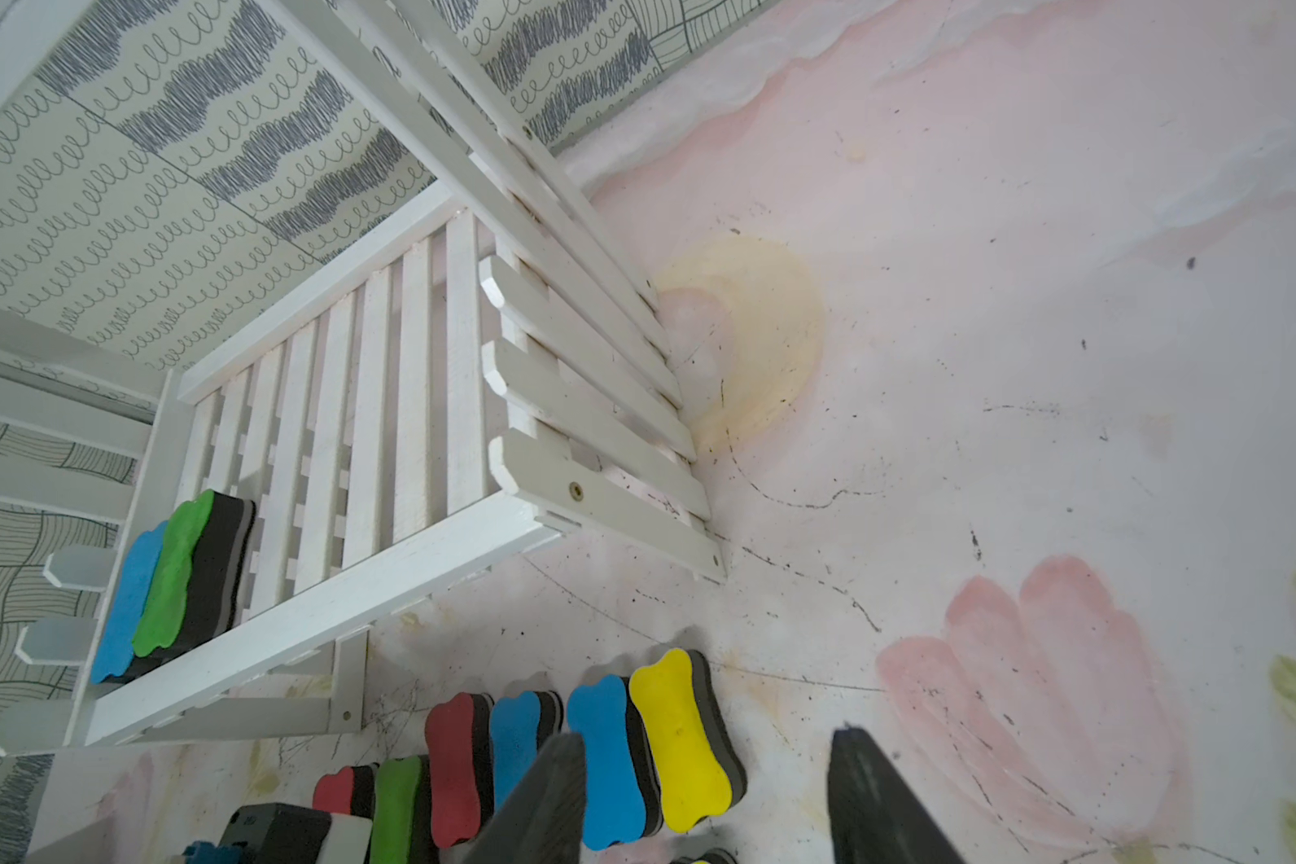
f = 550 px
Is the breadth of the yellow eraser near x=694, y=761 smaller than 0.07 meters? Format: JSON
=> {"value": true}
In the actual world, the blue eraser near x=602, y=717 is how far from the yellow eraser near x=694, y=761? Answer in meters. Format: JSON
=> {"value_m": 0.057}
